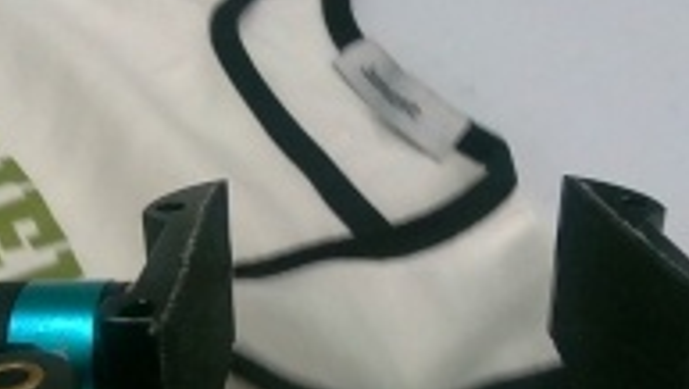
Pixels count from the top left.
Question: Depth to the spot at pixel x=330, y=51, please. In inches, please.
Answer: around 10 inches

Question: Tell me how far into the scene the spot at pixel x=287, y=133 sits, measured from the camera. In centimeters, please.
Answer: around 22 centimeters

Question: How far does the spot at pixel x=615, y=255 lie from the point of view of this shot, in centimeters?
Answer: around 10 centimeters

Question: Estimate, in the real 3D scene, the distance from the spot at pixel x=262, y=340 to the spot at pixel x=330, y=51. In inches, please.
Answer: around 5 inches

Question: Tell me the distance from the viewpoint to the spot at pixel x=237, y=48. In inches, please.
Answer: around 10 inches

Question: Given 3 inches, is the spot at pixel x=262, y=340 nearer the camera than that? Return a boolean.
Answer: false

